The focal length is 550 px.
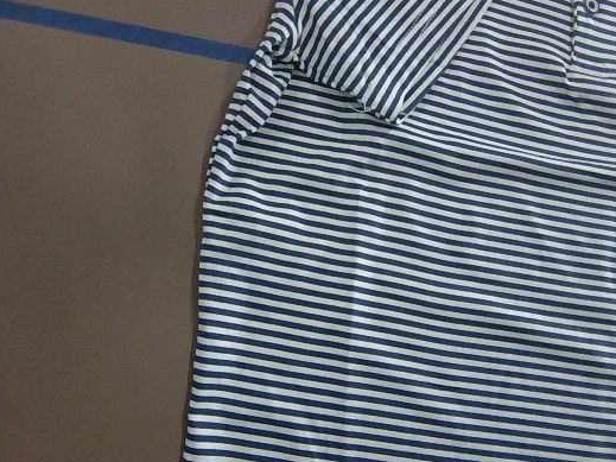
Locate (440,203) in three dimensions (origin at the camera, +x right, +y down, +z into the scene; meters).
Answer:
(0.075, -0.015, 0.309)

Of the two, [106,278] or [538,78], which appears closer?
[106,278]

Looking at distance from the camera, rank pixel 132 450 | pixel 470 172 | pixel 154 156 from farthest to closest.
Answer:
1. pixel 470 172
2. pixel 154 156
3. pixel 132 450

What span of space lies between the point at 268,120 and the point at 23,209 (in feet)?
0.428

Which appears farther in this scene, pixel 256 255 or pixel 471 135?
pixel 471 135

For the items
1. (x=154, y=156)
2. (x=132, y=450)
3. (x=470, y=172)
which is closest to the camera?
(x=132, y=450)

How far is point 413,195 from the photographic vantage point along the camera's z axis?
1.007ft

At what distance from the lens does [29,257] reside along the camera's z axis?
0.274m

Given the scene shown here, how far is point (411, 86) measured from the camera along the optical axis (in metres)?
0.314

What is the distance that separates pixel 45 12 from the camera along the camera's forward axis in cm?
29.3

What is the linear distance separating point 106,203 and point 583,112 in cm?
27.8

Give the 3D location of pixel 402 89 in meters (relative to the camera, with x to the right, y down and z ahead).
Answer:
(0.054, -0.080, 0.312)

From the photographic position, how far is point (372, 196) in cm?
30.3

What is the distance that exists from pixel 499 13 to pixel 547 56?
0.039 m

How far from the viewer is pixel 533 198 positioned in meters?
0.316

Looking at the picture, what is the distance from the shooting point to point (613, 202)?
323mm

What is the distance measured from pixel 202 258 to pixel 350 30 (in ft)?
0.493

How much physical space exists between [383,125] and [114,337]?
0.181 m

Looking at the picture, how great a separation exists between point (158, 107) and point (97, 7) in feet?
0.203

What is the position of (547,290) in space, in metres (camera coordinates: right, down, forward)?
(0.137, 0.034, 0.310)

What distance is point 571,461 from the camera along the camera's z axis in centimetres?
29.7

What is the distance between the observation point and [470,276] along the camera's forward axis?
0.305 metres

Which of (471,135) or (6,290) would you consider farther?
(471,135)
